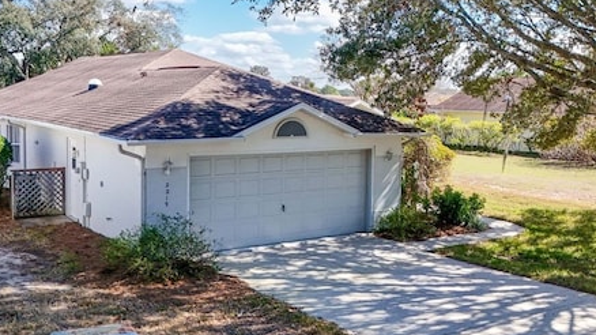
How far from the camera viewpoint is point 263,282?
10054 mm

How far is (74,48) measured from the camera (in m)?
32.5

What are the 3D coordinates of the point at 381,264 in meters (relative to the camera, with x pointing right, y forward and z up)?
(1.57, 11.31, -1.81)

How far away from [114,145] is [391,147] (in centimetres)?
605

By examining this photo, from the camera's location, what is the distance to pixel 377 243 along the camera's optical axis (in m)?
13.0

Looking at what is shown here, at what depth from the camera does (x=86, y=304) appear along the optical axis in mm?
8549

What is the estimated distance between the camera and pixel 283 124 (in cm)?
1239

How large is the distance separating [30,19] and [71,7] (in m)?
2.15

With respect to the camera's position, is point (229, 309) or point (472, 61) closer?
point (229, 309)

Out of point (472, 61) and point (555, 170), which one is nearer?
point (472, 61)

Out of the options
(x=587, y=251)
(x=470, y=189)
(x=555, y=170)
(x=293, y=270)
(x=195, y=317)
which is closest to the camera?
(x=195, y=317)

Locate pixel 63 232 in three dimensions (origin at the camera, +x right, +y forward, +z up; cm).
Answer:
(-499, 1338, -137)

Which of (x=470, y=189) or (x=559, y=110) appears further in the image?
(x=470, y=189)

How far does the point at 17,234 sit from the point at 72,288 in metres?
4.48

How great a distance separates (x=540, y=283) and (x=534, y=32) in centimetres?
482

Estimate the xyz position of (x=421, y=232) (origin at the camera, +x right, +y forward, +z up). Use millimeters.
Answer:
(2804, 13705, -1469)

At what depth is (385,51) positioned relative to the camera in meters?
12.0

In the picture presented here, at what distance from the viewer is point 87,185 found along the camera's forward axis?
542 inches

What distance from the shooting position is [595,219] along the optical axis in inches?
636

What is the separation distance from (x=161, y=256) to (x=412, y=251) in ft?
17.0

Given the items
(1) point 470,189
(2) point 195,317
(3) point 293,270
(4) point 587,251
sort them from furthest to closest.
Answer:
(1) point 470,189 > (4) point 587,251 > (3) point 293,270 > (2) point 195,317

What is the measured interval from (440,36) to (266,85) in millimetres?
4905

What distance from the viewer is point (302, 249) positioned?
1234 centimetres
